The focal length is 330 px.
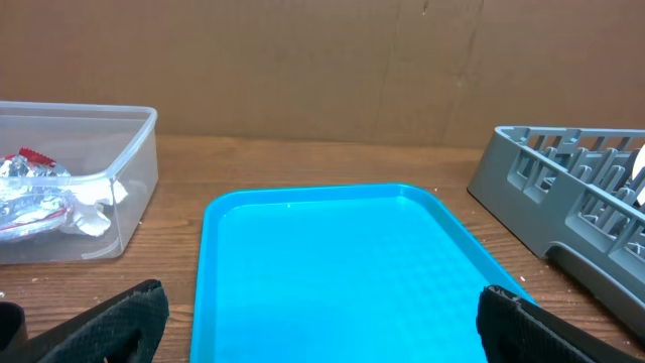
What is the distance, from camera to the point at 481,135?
0.66m

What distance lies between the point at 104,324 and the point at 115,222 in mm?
279

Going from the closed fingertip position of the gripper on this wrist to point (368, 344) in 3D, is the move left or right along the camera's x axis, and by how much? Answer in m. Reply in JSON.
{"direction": "right", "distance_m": 0.037}

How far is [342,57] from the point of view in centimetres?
55.6

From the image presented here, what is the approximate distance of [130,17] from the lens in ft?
1.62

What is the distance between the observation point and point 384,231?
399mm

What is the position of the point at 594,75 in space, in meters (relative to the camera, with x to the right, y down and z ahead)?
(0.524, -0.208, 0.627)

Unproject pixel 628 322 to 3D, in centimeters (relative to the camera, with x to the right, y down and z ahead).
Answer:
(29.0, 13.3, 30.9)

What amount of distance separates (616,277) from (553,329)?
336 millimetres

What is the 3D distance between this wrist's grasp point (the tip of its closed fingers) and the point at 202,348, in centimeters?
19.3

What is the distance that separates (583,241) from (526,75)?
39.5 cm

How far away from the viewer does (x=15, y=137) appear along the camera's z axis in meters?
0.40

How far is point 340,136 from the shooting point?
0.63 m

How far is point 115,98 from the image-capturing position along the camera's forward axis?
55.0 cm

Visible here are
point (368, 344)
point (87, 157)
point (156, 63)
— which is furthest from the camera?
point (156, 63)

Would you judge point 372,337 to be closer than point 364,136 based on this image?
Yes

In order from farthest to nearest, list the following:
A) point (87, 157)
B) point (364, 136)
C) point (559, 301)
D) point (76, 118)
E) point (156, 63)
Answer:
point (364, 136), point (156, 63), point (87, 157), point (76, 118), point (559, 301)

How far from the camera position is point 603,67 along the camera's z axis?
621 millimetres

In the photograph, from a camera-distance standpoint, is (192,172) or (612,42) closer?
(192,172)

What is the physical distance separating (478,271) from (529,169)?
0.16 meters

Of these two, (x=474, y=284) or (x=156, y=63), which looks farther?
(x=156, y=63)

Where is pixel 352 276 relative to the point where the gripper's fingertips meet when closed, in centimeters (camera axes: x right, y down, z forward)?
(3.0, 6.1, 23.4)

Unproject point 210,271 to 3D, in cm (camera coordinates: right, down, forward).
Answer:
(-10.8, 8.5, 31.0)

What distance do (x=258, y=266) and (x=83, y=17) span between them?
0.47 meters

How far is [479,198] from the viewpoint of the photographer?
48.8cm

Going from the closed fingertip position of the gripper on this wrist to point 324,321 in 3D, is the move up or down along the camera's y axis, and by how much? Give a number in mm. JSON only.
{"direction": "down", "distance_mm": 86}

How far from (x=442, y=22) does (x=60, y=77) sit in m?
0.63
